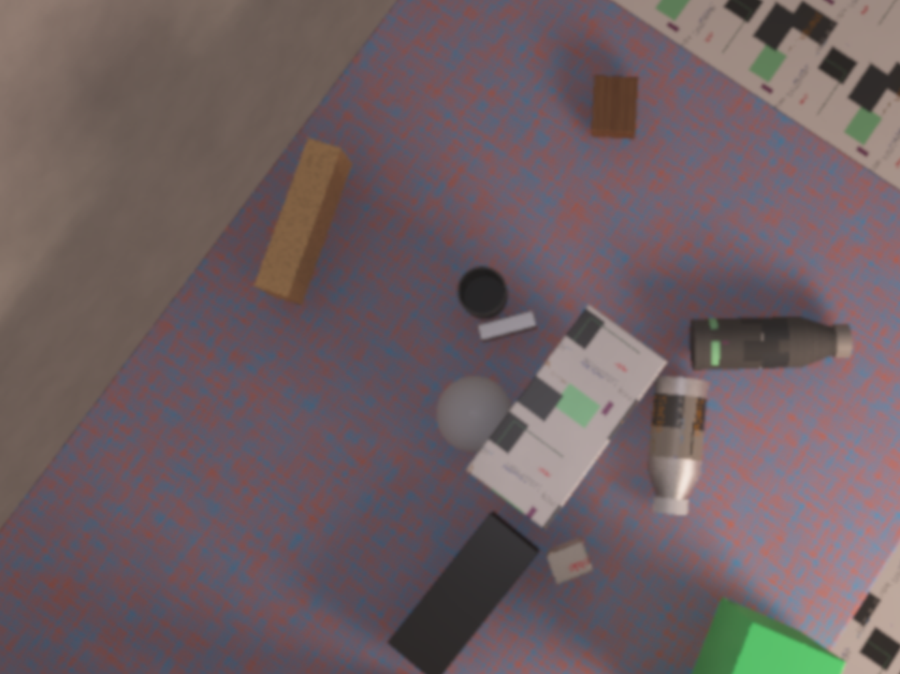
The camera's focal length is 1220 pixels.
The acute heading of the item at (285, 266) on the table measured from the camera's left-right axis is 71 deg.
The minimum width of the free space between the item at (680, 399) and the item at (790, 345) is 10mm.
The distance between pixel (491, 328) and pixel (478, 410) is 86mm.
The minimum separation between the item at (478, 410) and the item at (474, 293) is 53mm.
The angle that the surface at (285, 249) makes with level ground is 0 deg.
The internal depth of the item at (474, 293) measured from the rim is 38mm.
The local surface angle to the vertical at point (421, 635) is 90 deg.
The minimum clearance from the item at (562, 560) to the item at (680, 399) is 67mm.
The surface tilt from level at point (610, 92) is 0 deg.
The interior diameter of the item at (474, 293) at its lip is 41mm.
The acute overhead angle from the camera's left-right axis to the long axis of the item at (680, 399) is 83 deg.
